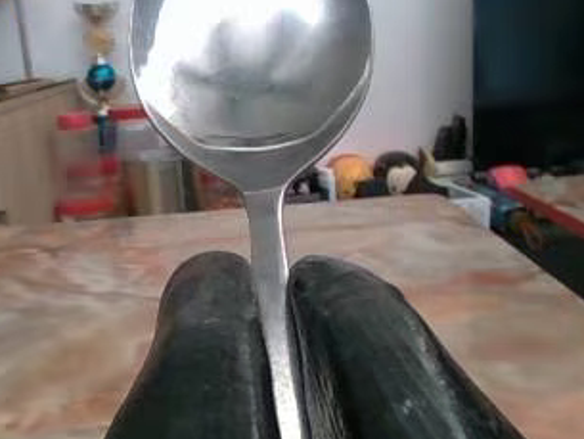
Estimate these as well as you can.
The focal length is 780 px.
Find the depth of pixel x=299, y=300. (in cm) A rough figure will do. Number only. 9
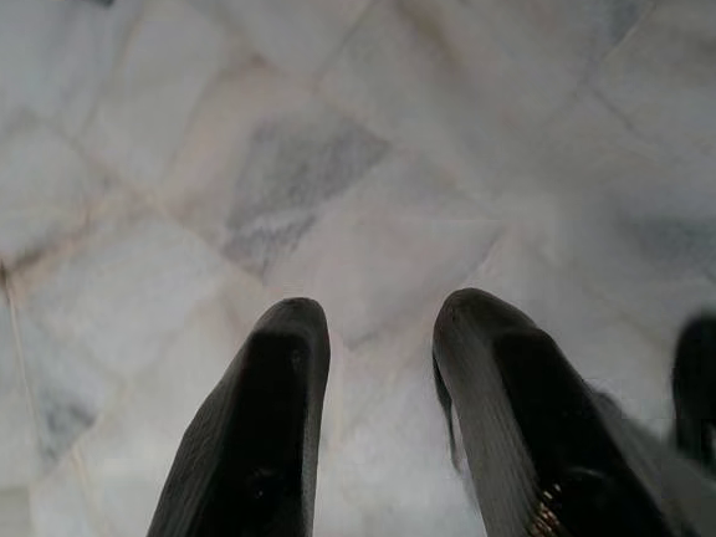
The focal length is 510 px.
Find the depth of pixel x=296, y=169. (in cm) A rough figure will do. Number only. 67
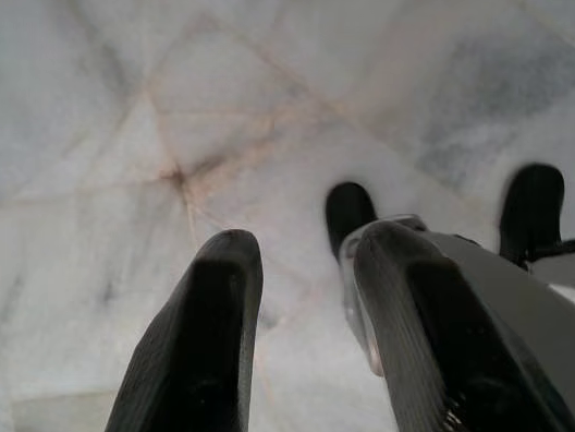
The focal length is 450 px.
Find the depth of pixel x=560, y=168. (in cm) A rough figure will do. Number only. 61
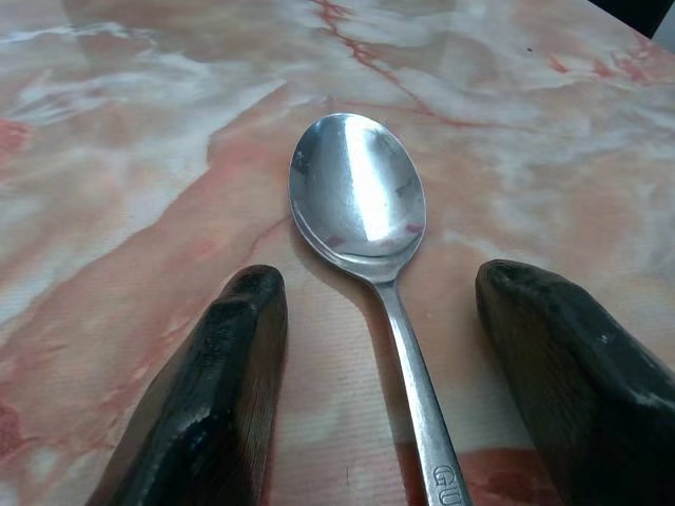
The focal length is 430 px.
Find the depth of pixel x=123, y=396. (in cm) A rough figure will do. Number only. 9
